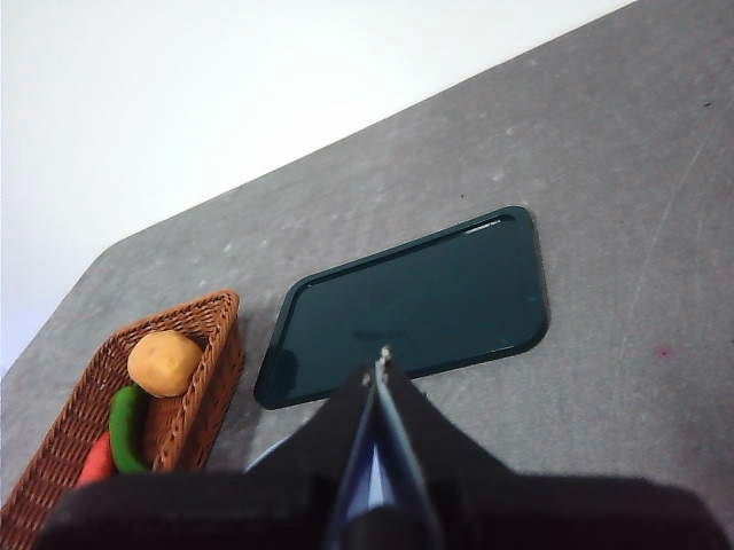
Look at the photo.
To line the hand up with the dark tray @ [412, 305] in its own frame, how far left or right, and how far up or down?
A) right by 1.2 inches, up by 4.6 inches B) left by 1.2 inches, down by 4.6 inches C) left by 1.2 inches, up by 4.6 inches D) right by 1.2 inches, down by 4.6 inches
D) right by 1.2 inches, down by 4.6 inches

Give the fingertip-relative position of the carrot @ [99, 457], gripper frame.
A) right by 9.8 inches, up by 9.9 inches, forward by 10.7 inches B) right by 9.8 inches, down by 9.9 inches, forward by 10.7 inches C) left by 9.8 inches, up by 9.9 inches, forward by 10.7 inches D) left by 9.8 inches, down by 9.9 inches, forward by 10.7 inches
D) left by 9.8 inches, down by 9.9 inches, forward by 10.7 inches

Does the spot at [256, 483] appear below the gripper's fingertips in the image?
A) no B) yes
B) yes

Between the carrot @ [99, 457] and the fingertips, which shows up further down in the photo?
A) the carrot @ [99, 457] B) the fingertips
A) the carrot @ [99, 457]

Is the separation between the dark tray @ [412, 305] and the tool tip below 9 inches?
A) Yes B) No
B) No

